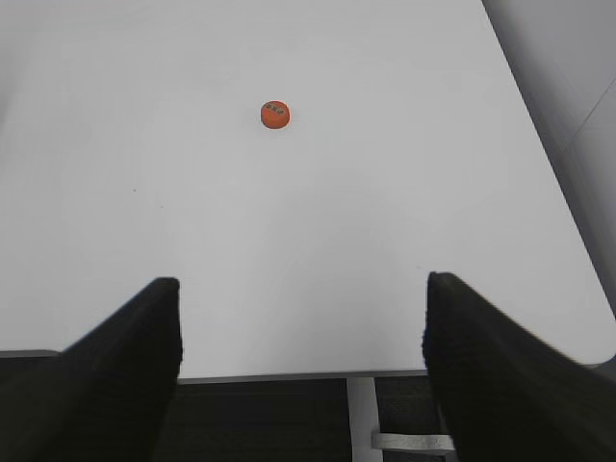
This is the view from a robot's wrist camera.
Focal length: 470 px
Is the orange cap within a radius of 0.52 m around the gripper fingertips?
yes
